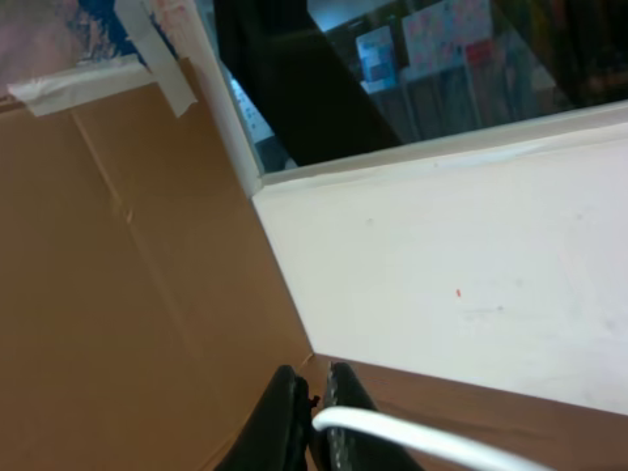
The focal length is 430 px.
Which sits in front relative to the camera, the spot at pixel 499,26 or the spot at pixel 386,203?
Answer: the spot at pixel 499,26
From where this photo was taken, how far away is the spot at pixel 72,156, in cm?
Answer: around 55 cm
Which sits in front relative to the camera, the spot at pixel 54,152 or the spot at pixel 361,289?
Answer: the spot at pixel 54,152
